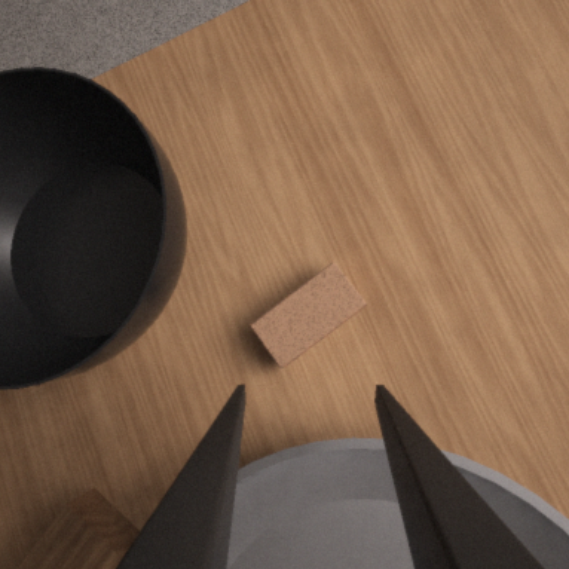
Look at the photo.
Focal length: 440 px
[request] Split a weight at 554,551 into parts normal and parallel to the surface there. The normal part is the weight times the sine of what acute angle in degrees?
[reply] 51
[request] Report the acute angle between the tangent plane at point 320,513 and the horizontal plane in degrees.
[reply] 1
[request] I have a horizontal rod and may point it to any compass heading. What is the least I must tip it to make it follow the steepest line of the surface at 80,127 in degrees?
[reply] 64
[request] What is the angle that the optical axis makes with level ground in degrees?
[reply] 79
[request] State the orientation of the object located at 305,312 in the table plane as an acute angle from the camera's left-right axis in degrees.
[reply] 37
